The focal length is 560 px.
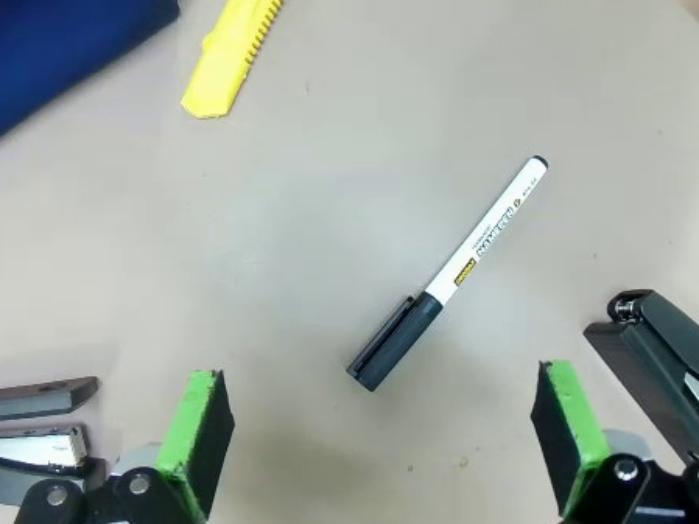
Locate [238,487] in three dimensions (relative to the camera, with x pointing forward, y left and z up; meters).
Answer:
(0.241, 0.051, -0.105)

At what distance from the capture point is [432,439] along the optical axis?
25.3cm

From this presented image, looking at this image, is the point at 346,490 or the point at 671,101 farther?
the point at 671,101

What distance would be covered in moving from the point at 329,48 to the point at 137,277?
141 millimetres

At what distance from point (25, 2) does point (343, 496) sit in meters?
0.26

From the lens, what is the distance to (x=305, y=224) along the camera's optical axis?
0.827 feet

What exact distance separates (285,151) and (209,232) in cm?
5.1

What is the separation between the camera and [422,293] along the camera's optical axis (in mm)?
248

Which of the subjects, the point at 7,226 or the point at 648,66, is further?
the point at 648,66

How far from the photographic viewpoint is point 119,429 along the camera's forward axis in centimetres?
23.7

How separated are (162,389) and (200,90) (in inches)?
5.40

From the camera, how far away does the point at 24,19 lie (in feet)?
0.62

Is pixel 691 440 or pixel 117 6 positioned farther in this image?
pixel 691 440

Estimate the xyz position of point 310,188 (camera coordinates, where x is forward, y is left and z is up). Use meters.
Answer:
(0.253, 0.018, 0.033)

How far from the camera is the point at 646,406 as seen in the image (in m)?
0.26

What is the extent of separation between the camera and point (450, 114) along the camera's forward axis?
263 mm

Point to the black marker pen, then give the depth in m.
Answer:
(446, 277), 0.253 m

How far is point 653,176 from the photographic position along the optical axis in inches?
10.83
